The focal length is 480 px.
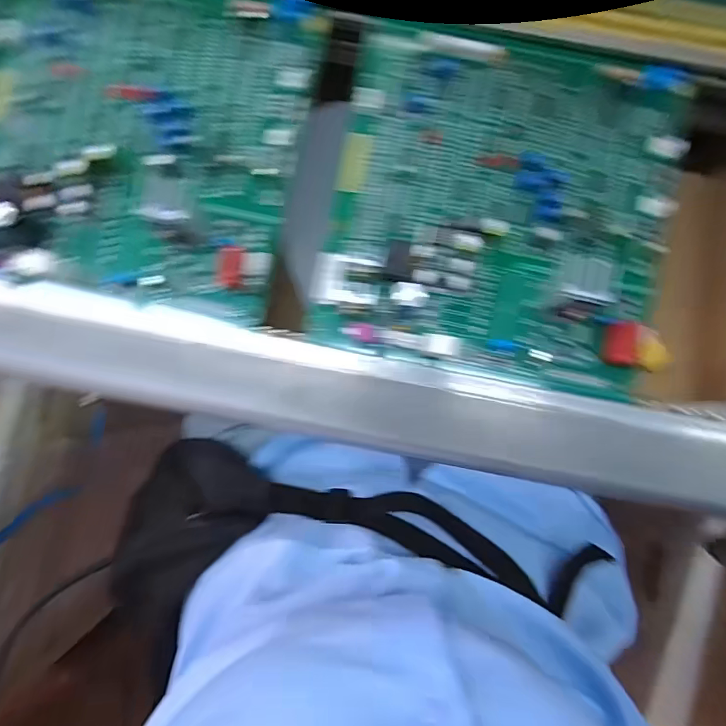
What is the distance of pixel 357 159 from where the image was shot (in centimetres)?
26.6

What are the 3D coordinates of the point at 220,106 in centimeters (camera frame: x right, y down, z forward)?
(-8.0, -14.4, 26.9)

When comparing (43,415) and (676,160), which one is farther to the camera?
(43,415)

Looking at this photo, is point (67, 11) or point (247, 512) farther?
point (247, 512)

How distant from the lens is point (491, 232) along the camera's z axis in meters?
0.240

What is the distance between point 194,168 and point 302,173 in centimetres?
6.0

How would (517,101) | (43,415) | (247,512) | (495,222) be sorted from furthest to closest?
(43,415), (247,512), (517,101), (495,222)

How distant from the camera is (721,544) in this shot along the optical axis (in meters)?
0.345

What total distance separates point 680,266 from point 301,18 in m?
0.323

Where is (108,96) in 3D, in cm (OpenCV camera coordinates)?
(-14.3, -15.0, 26.9)

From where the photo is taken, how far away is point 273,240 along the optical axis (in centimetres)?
26.3

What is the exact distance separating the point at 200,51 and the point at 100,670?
803 mm

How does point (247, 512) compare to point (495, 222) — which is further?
point (247, 512)

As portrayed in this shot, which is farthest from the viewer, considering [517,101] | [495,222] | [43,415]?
[43,415]

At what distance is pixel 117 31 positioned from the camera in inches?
10.77

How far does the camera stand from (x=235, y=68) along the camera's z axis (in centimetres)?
27.0

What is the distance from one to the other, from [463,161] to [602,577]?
0.325 m

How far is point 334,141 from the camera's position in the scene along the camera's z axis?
0.266 m

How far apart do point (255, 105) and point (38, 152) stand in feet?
0.413

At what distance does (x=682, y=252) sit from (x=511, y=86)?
21.0 cm

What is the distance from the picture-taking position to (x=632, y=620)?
38.1 centimetres

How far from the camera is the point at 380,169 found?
266 millimetres

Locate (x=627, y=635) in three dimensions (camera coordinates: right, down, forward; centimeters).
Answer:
(20.6, 21.3, 37.4)
